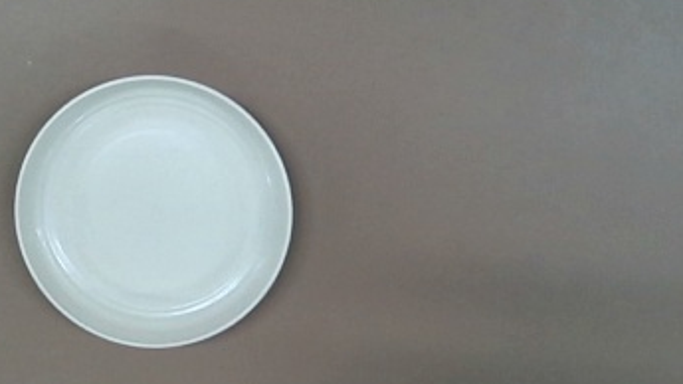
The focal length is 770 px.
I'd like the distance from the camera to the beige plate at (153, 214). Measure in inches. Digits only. 22.4
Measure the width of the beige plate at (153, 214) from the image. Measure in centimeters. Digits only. 20.0
